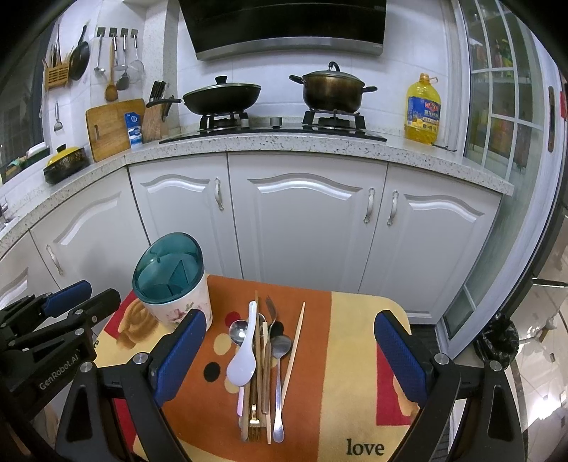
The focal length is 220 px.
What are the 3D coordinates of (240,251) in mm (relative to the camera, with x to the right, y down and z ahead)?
(-164, -2, 776)

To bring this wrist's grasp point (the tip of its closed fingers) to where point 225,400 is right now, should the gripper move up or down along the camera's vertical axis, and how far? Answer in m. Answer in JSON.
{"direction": "down", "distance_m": 0.174}

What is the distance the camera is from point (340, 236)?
2.163ft

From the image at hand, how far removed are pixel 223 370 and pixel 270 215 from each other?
47.7 centimetres

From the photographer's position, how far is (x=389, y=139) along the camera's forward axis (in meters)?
0.600

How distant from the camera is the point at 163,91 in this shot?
2.517 feet

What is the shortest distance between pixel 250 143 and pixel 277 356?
496 mm

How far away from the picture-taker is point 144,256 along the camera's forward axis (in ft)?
0.999

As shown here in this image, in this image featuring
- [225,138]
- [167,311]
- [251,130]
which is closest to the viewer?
[167,311]

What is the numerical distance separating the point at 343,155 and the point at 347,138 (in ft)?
0.149

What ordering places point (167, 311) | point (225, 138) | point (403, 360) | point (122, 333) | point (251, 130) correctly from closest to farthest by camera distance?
point (403, 360), point (167, 311), point (122, 333), point (225, 138), point (251, 130)

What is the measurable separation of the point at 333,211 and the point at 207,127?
2.228ft

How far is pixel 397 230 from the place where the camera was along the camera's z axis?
1.981 feet

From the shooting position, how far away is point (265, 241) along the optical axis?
0.728 meters

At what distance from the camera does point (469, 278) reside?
2.226 feet

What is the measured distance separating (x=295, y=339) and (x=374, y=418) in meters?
0.180

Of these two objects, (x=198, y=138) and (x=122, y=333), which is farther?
(x=198, y=138)

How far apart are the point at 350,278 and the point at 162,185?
29.50 inches

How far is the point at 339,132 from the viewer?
586 millimetres

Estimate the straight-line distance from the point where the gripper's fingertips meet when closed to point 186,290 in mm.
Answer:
195

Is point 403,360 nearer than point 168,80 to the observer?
Yes

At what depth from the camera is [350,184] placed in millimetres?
556

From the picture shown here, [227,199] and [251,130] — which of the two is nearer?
[251,130]

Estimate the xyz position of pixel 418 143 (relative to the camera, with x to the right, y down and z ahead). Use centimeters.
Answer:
(51.5, -42.2, 66.1)

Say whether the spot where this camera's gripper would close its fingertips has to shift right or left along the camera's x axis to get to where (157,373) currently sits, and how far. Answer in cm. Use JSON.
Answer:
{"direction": "left", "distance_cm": 4.9}

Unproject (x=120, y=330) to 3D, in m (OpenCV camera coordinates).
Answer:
(-0.330, 0.156, 0.323)

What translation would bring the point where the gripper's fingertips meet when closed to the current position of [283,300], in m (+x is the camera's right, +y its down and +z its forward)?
(-0.005, 0.055, 0.280)
